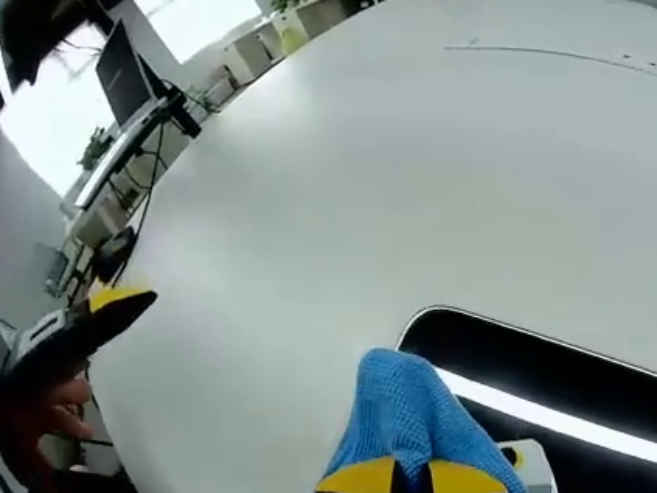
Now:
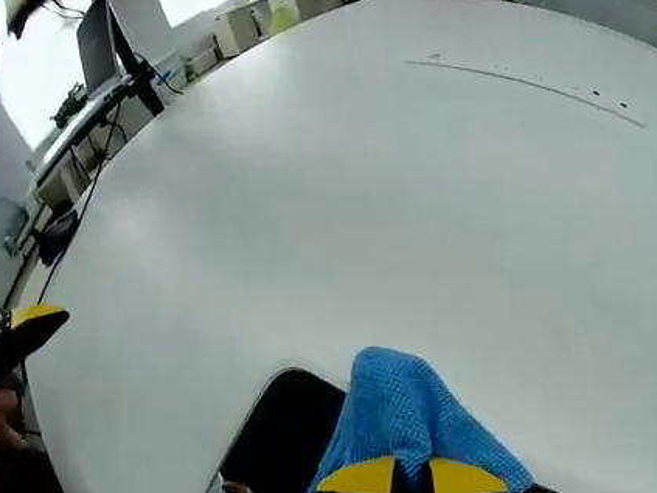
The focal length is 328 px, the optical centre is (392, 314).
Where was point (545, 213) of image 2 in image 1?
[606, 160]
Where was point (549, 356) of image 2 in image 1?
[645, 279]
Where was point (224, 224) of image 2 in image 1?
[299, 212]
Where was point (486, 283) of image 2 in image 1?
[575, 223]
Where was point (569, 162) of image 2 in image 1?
[610, 116]
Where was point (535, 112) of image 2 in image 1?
[566, 78]
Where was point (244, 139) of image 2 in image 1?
[295, 138]
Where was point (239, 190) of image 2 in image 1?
[307, 180]
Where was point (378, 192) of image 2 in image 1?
[451, 160]
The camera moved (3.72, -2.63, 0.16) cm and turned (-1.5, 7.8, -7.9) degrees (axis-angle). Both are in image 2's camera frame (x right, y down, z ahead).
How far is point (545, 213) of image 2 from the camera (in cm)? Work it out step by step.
In image 1: (606, 160)
Lens distortion: too large to triangulate
Depth ~ 18.8 cm
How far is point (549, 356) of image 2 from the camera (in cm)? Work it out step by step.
In image 1: (645, 279)
Lens distortion: too large to triangulate
Depth ~ 15.0 cm
